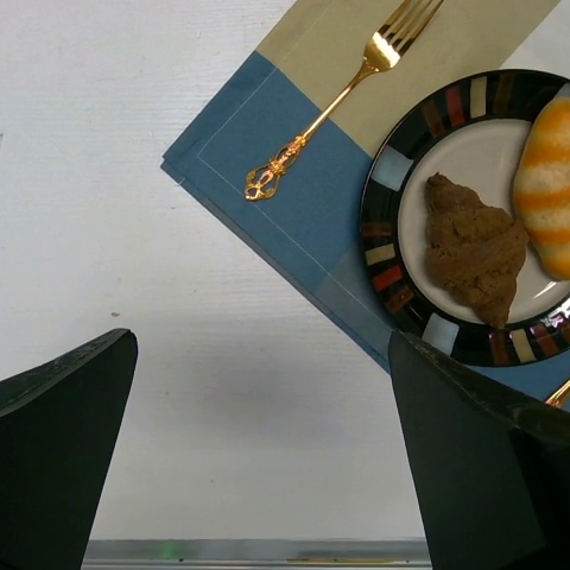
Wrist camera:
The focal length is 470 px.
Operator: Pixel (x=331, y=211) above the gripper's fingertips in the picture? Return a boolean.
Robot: True.
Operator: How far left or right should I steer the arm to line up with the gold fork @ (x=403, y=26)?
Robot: Right by 9.9 centimetres.
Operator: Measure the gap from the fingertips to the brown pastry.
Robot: 23.4 centimetres.
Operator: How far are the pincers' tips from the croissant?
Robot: 28.3 centimetres.
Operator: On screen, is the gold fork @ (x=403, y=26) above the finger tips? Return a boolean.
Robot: True.
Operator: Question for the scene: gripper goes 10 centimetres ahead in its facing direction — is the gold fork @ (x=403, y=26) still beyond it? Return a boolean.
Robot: True
